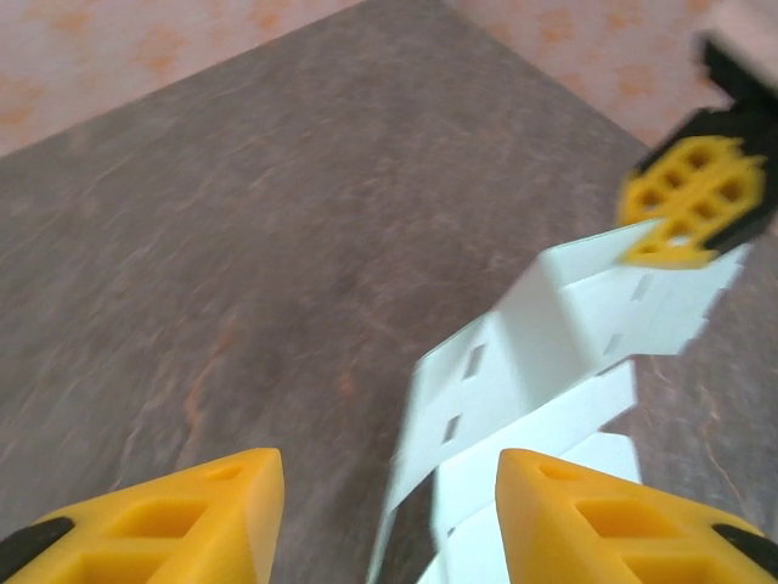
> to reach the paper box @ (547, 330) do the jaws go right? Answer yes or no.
Yes
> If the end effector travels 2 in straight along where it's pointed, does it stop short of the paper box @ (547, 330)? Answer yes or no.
Yes
